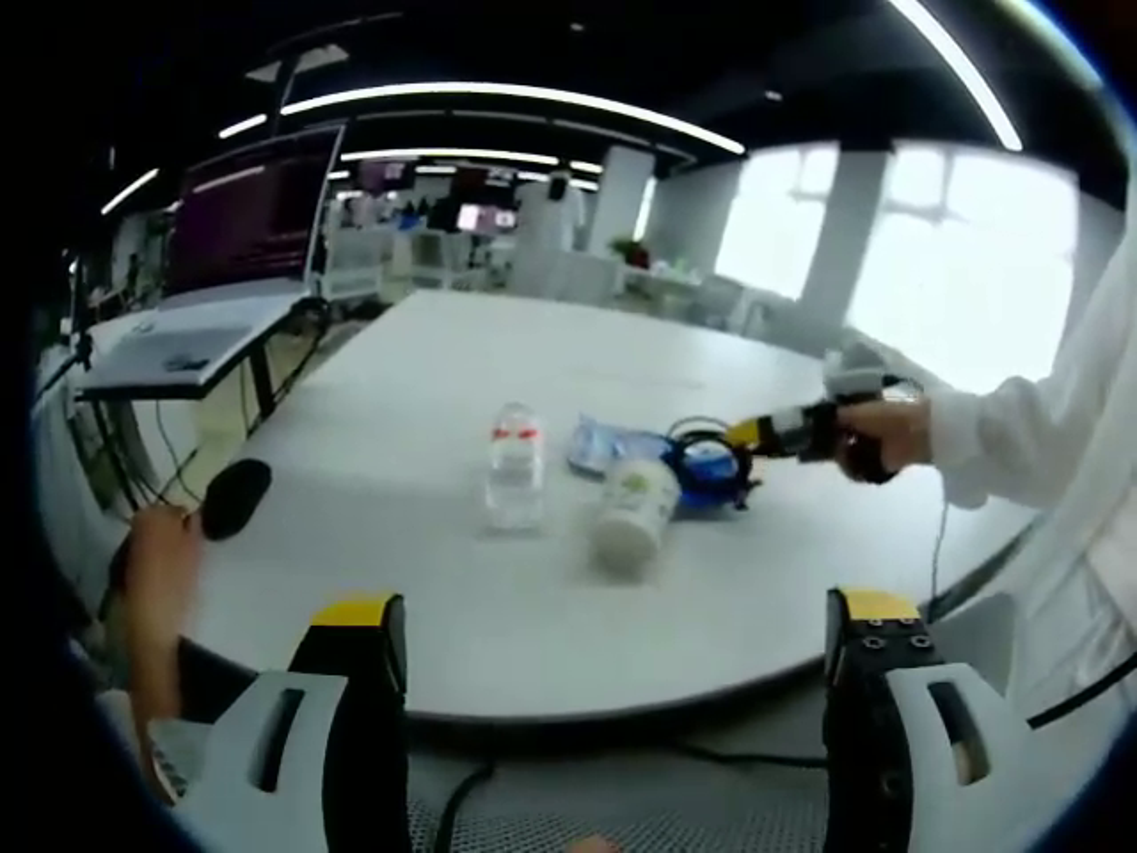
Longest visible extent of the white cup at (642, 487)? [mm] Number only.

102

